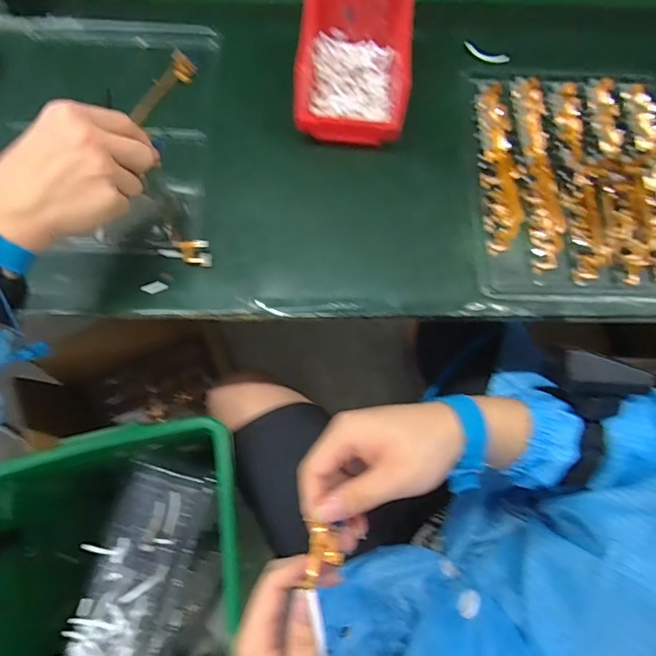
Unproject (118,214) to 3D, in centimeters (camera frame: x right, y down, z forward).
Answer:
(-16.8, -9.1, 35.7)

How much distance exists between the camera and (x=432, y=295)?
1.479 ft

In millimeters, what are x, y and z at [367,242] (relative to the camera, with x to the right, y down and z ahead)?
(41, -88, 466)

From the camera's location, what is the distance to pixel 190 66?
19.84 inches

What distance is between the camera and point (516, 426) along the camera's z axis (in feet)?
1.088

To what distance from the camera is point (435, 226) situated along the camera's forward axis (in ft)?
1.553

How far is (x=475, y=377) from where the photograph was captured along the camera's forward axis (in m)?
0.587

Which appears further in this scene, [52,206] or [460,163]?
[460,163]

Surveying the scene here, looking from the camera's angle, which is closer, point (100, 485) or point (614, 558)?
point (614, 558)

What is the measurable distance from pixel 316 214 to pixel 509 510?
0.350 m

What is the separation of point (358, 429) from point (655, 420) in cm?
22.5

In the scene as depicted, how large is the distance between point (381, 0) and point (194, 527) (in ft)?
2.055

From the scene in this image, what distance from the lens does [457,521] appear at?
0.463m

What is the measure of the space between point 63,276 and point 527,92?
534 mm

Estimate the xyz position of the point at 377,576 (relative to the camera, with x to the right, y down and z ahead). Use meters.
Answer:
(0.049, 0.247, 0.447)

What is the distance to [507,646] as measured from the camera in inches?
10.50

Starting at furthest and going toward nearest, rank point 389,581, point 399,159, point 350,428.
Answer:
point 399,159 > point 389,581 > point 350,428

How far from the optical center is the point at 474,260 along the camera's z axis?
459 millimetres

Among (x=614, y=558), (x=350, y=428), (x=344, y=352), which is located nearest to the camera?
(x=614, y=558)

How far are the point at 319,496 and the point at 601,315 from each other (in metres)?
0.350

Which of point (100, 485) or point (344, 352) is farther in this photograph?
point (344, 352)

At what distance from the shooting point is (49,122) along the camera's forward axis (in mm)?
320

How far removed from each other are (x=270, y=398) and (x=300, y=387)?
0.484 m
